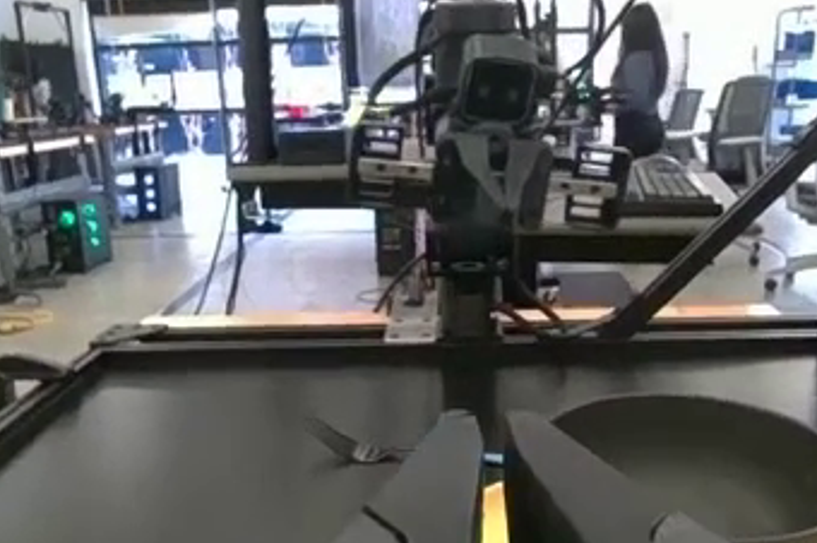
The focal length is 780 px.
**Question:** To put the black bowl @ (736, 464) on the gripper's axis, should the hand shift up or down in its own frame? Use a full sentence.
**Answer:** In gripper coordinates, pointing straight at the black bowl @ (736, 464) requires the gripper to move down.

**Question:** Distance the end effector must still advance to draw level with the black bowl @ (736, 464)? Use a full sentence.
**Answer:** To be level with the black bowl @ (736, 464), the gripper must still advance 0.266 m.

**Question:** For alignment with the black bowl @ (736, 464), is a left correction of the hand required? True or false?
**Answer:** False.

